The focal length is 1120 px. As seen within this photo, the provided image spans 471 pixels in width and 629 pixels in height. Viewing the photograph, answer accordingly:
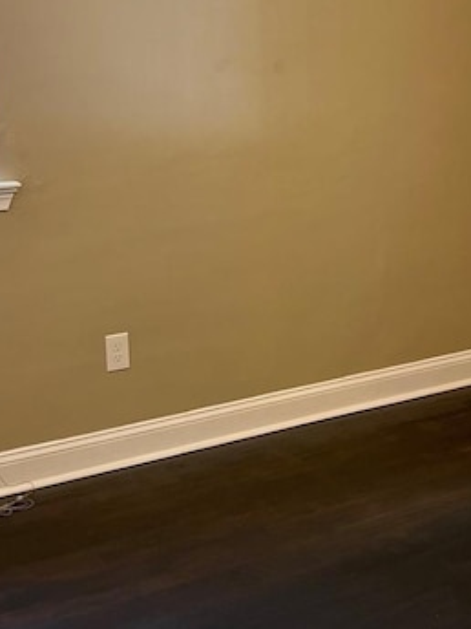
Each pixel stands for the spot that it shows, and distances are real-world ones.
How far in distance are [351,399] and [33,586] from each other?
5.10 ft

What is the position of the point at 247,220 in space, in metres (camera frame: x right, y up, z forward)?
(0.04, 0.32, 3.84)

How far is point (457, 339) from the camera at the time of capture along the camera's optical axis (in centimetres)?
439

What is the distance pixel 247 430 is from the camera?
4.00 metres

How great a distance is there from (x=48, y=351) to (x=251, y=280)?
744 mm

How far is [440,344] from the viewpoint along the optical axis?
436 centimetres

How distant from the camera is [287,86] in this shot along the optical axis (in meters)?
3.80

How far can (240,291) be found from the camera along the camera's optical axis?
389cm

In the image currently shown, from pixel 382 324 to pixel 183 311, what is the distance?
2.72 feet

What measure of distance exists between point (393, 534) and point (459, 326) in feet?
4.53

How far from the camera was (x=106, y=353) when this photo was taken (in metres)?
3.70

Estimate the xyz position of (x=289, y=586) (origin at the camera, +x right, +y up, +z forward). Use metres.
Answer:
(0.14, -0.71, 2.96)

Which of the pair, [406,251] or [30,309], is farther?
[406,251]

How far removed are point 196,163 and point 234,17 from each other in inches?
19.3

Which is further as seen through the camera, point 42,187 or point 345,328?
point 345,328

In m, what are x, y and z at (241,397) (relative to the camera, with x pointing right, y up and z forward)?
(0.03, -0.29, 3.98)

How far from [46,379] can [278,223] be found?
950 mm

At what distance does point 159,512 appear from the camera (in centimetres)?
343

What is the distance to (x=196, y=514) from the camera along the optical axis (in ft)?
11.2

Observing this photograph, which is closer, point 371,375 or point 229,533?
point 229,533

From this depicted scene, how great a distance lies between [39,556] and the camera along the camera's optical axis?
3195 millimetres
